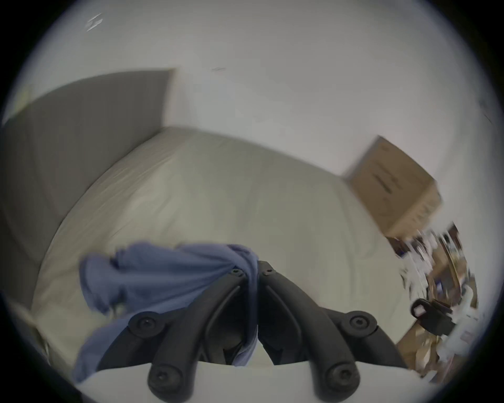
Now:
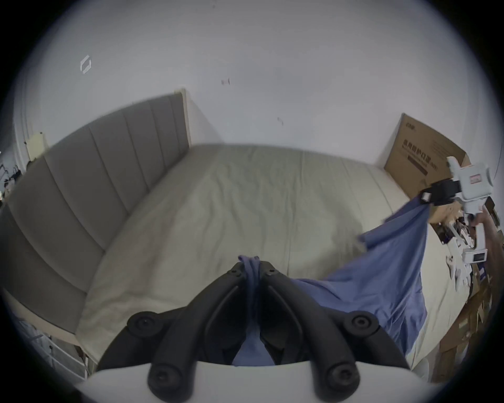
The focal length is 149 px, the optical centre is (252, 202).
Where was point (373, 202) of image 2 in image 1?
[333, 212]
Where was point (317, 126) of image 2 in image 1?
[293, 130]
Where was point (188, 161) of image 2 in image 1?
[159, 140]
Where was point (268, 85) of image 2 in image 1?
[256, 82]
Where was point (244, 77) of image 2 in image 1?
[235, 69]
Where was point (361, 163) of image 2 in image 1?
[329, 174]
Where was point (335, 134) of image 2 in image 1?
[309, 142]
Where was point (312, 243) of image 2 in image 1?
[264, 239]
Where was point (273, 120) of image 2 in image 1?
[252, 116]
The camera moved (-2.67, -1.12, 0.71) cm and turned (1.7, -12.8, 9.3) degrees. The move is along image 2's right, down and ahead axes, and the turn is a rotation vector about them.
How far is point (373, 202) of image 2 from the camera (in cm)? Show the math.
Match in image 1: (333, 212)
Lens distortion: too large to triangulate
Estimated depth ≈ 53.2 cm
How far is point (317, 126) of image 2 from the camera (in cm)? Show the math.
Match in image 1: (293, 130)
Lens distortion: too large to triangulate
Estimated depth ≈ 79.2 cm
